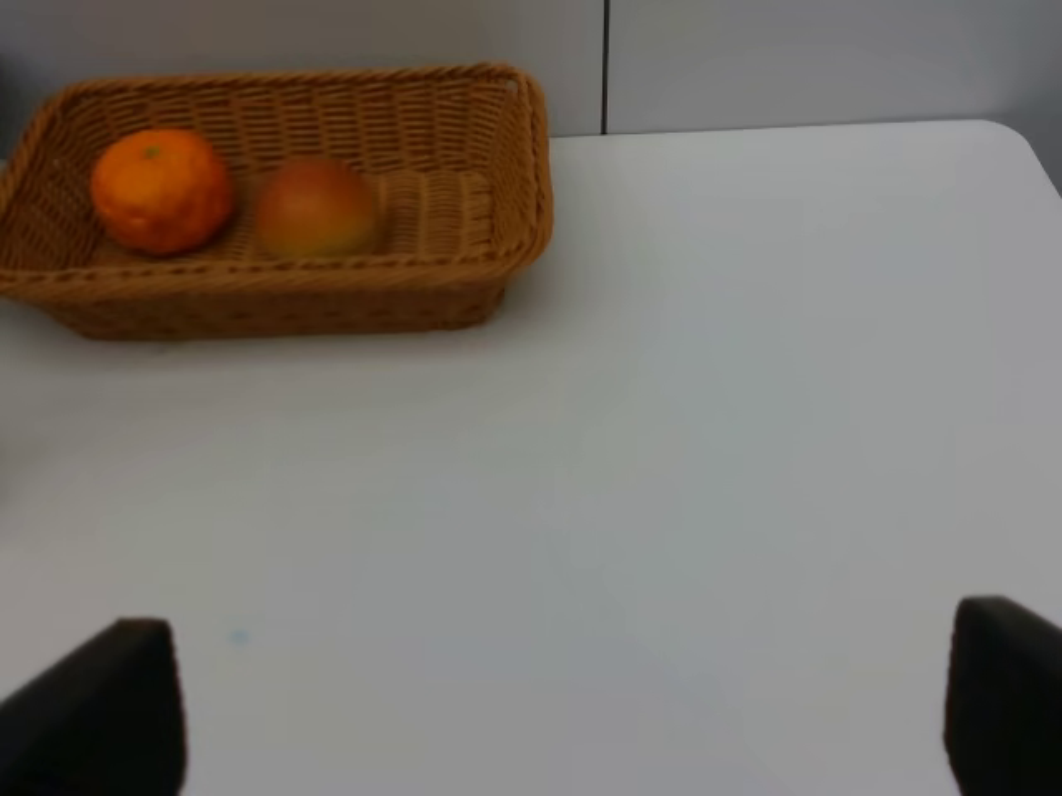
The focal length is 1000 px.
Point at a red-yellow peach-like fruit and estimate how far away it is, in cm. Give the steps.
Location: (317, 206)
Opposite edges: (252, 214), (379, 201)
Span in pixels = √((379 - 252)² + (214 - 201)²) = 128 px
Real span ≈ 6.6 cm
Distance from the camera = focal length × real span / span in pixels = 1000 × 6.6 / 128 = 51.6 cm
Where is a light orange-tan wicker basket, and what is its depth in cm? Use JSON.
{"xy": [284, 310], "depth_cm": 49.7}
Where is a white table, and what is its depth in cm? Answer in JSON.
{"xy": [714, 415], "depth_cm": 47.9}
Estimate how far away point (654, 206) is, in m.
0.591
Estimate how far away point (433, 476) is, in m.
0.459
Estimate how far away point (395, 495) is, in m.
0.453
